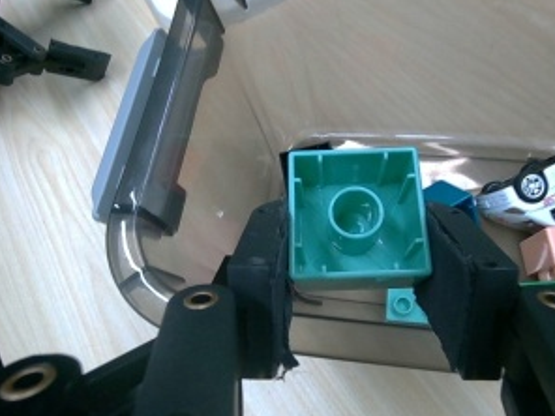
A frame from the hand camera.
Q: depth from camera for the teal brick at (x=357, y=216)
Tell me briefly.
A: The camera is 0.108 m from the teal brick at (x=357, y=216).
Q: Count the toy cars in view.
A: There is one toy car in view.
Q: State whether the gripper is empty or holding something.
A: The gripper is holding something.
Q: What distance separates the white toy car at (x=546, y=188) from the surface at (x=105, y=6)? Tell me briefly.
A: 0.369 m or so.
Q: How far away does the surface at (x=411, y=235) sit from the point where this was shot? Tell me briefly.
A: Roughly 0.093 m from the viewpoint.
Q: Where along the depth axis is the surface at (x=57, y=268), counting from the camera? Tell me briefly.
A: About 0.276 m from the camera.
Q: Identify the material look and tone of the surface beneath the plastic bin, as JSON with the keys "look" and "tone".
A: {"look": "wood grain", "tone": "light"}
